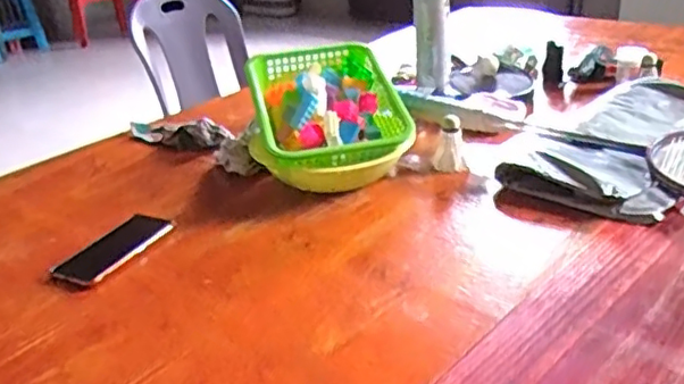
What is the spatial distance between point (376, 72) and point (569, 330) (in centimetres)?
58.4

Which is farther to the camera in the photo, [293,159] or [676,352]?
[293,159]

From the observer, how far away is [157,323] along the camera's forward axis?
2.555 ft

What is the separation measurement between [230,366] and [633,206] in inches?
21.77

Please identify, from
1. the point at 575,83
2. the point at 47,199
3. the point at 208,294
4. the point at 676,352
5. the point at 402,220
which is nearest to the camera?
the point at 676,352

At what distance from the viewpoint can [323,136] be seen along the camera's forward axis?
1047 millimetres

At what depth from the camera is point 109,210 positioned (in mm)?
1058

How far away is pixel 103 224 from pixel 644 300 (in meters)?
0.72

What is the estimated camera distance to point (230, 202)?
1.09m

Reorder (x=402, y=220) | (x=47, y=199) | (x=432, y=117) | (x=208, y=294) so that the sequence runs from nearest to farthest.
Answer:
1. (x=208, y=294)
2. (x=402, y=220)
3. (x=47, y=199)
4. (x=432, y=117)

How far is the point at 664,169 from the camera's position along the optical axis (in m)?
0.97

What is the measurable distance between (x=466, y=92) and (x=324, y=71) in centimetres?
28.6

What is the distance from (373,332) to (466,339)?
97 mm

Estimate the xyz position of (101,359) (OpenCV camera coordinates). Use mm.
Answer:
(-254, 177, 733)

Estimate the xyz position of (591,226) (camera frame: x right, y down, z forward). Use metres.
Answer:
(0.321, 0.045, 0.893)

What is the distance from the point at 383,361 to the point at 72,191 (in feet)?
2.25

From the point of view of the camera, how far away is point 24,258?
3.083ft

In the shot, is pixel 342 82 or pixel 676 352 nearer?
pixel 676 352

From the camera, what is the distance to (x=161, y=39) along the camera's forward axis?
2026 mm

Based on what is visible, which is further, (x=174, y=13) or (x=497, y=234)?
(x=174, y=13)

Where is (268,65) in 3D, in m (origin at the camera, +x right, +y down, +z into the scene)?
(-0.127, -0.220, 1.203)

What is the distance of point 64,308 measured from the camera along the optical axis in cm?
83.2

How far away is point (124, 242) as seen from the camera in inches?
37.27
